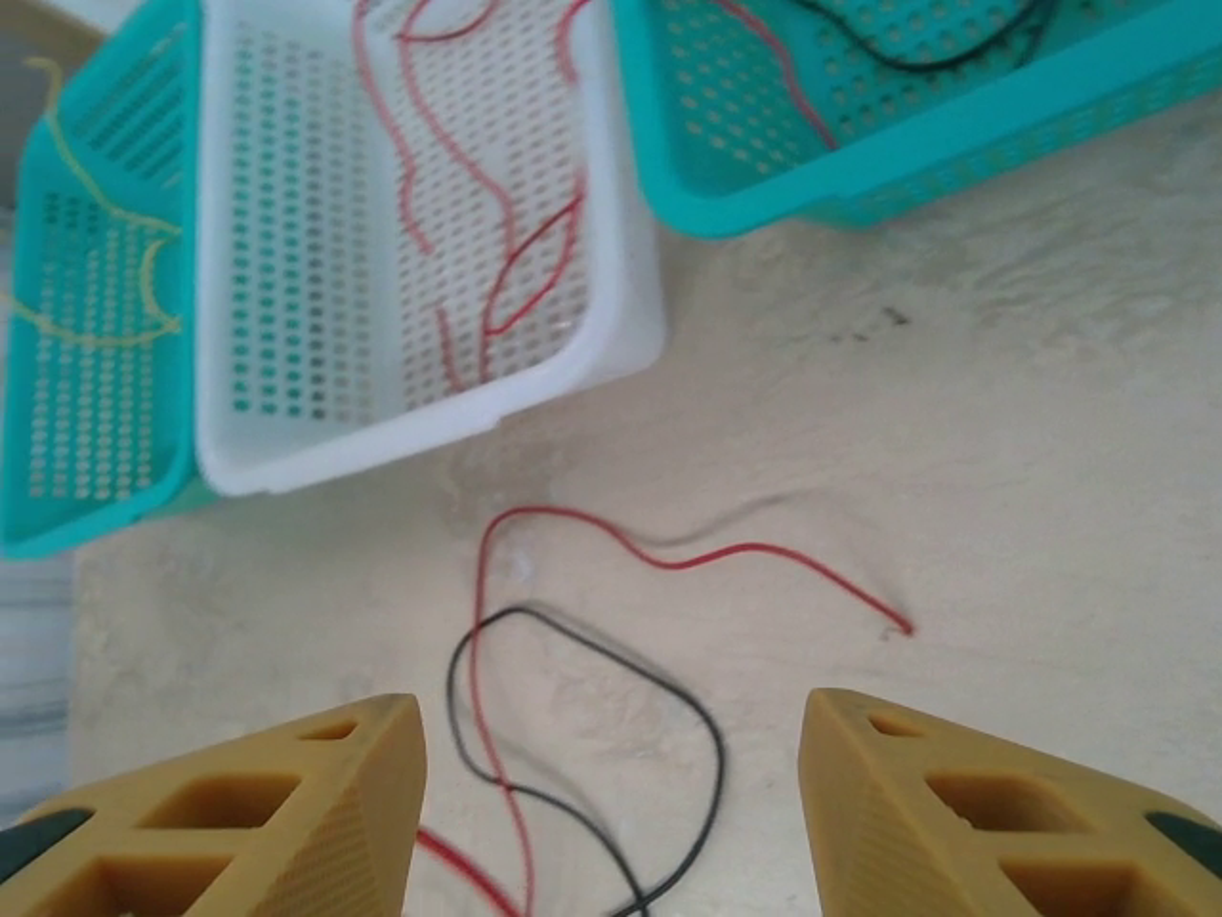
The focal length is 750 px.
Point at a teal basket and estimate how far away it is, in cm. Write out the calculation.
Pixel: (732, 161)
Endpoints: (631, 118), (1138, 118)
Apparent span = 1138 - 631 = 507 px
Real span ≈ 17.3 cm
Distance = focal length · real span / apparent span = 750 · 17.3 / 507 = 25.6 cm
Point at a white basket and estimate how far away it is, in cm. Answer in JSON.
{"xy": [325, 386], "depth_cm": 43.2}
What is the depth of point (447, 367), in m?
0.433
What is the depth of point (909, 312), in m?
0.299
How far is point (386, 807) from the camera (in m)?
0.081
